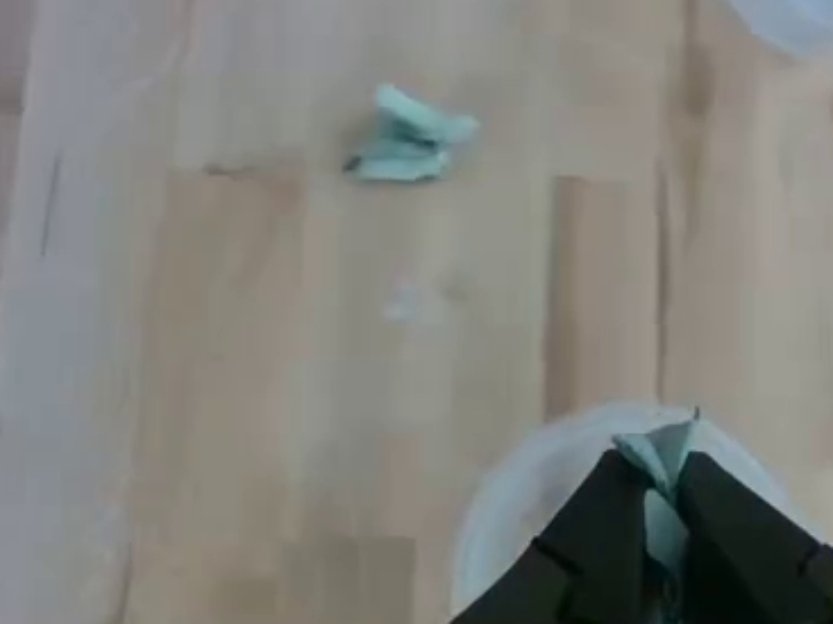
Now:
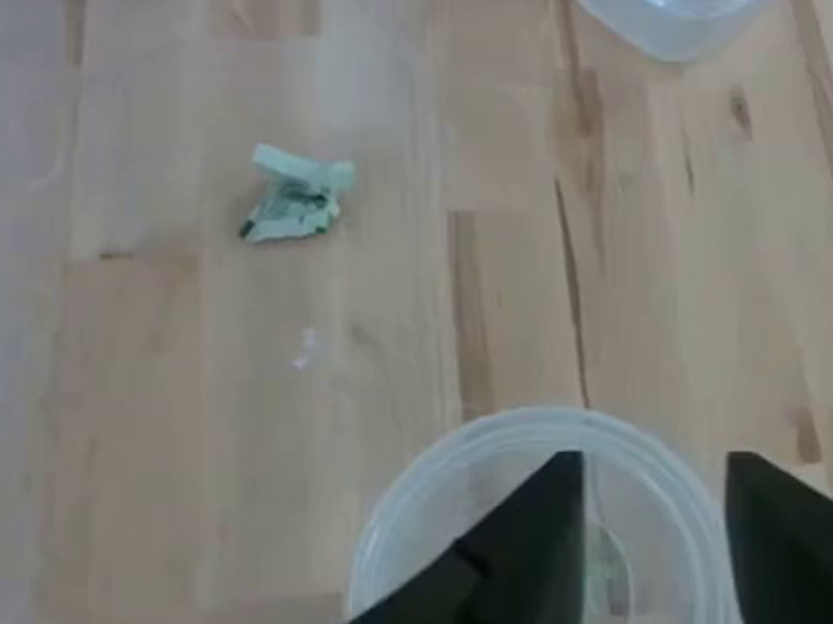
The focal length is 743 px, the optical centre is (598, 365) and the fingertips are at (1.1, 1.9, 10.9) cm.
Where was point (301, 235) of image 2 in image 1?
[409, 179]
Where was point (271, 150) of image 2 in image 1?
[392, 92]
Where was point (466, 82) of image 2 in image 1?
[588, 43]
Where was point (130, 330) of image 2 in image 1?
[231, 253]
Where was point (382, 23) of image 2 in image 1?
out of view
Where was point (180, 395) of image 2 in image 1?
[276, 328]
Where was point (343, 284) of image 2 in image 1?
[445, 235]
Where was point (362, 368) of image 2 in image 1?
[453, 325]
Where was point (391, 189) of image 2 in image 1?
[500, 143]
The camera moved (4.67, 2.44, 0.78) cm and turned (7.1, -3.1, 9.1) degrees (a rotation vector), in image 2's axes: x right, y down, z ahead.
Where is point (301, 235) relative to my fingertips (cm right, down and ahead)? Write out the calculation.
In image 1: (409, 179)
Lens distortion: small
With the camera's turn undone = (409, 179) rotated by (-7.1, 3.1, -9.1) degrees = (436, 304)
Disparity in x = 436 − 301 = 135 px
Pixels from centre = 436 − 598 = -162 px
Depth = (focal length × move right − pixels from centre × move ahead) / disparity = (743 × 4.67 − (-162) × 0.78) / 135 = (3469.81 − (-126.36)) / 135 = 3596.17 / 135 = 26.6 cm
Right of the camera = (x − centre x) × depth / focal length = (301 − 598) × 26.6 / 743 = -10.6 cm
Down from the camera = (y − centre y) × depth / focal length = (235 − 365) × 26.6 / 743 = -4.7 cm
From the fingertips = (right, down, depth) − fingertips = (-10.6, -4.7, 26.6) − (1.1, 1.9, 10.9) = (-11.7, -6.6, 15.7) cm
Between the fingers? no
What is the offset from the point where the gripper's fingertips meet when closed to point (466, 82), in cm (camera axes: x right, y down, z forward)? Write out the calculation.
In image 1: (588, 43)
Lens distortion: small
With the camera's turn undone = (588, 43) rotated by (-7.1, 3.1, -9.1) degrees = (586, 149)
Disparity in x = 586 − 466 = 120 px
Pixels from centre = 586 − 598 = -12 px
Depth = (focal length × move right − pixels from centre × move ahead) / disparity = (743 × 4.67 − (-12) × 0.78) / 120 = (3469.81 − (-9.36)) / 120 = 3479.17 / 120 = 29.0 cm
Right of the camera = (x − centre x) × depth / focal length = (466 − 598) × 29.0 / 743 = -5.2 cm
Down from the camera = (y − centre y) × depth / focal length = (82 − 365) × 29.0 / 743 = -11.0 cm
From the fingertips = (right, down, depth) − fingertips = (-5.2, -11.0, 29.0) − (1.1, 1.9, 10.9) = (-6.3, -12.9, 18.1) cm
Between the fingers? no
